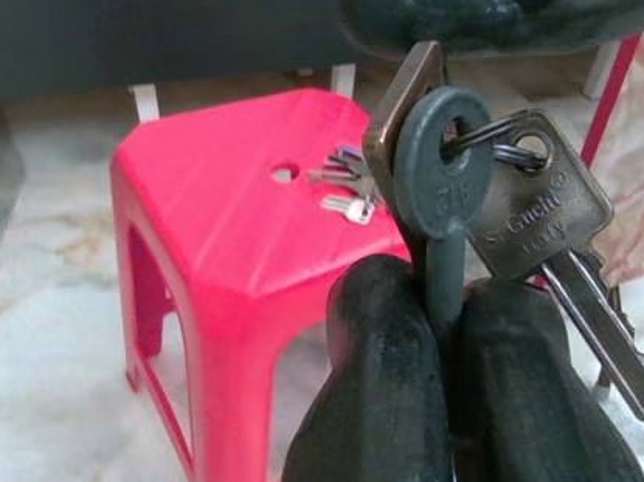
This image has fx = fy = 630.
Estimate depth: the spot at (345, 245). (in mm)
The depth is 534 mm.
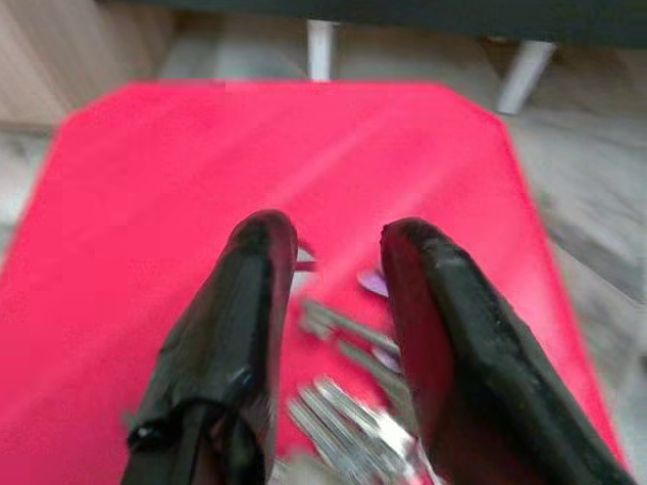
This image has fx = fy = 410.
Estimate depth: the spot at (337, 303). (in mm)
The depth is 170 mm.
